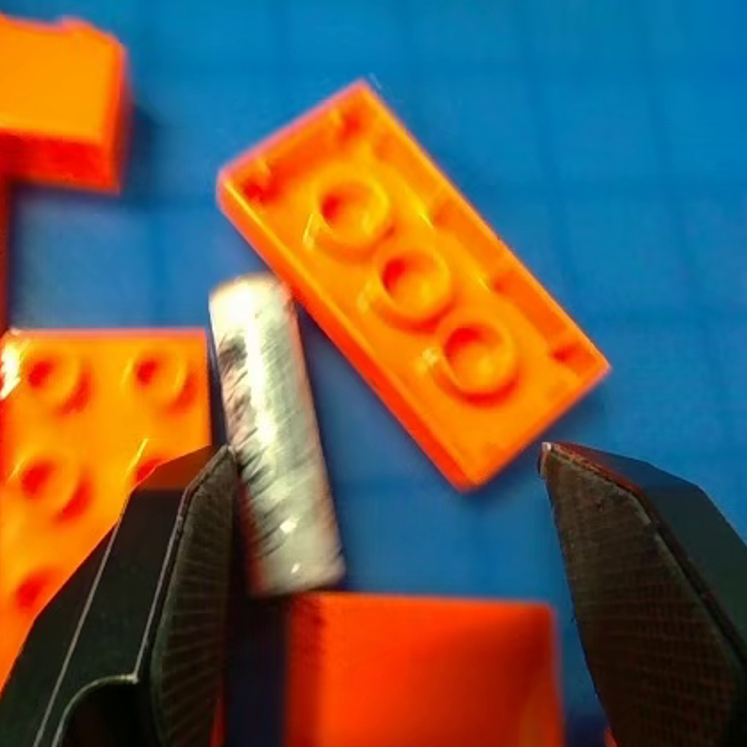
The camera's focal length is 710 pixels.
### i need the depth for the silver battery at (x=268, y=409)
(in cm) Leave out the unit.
10.4

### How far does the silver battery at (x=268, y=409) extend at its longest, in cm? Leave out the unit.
4.8

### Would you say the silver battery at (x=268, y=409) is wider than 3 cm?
no

